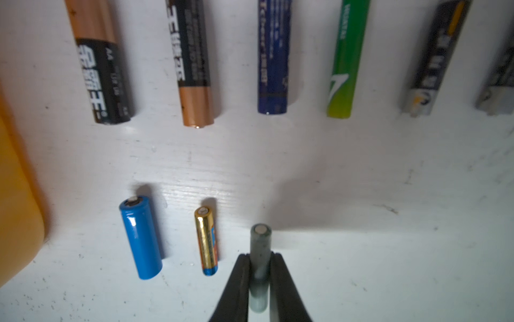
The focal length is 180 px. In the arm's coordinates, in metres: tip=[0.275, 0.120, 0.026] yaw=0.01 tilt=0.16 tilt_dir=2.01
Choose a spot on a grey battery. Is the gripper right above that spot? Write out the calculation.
Grey battery: pixel (259, 242)
Spot straight below the gripper: (257, 262)
Error right in the image ≈ 0.001 m
Error up in the image ≈ 0.019 m
Image right, in the arm's axes = (cos(yaw), sin(yaw)) = (cos(0.01), sin(0.01)) = (1.000, 0.010)
Image up, in the arm's axes = (-sin(yaw), cos(yaw)) = (-0.010, 1.000)
Move = error right × image right + error up × image up = 0.001 × (1.000, 0.010) + 0.019 × (-0.010, 1.000) = (0.001, 0.019) m
Goal = tip + move = (0.275, 0.120) + (0.001, 0.019) = (0.276, 0.139) m
Distance to move = √(0.001² + 0.019²) = 0.019 m
Lined up (within 0.02 m)? 0.019 < 0.02, so yes
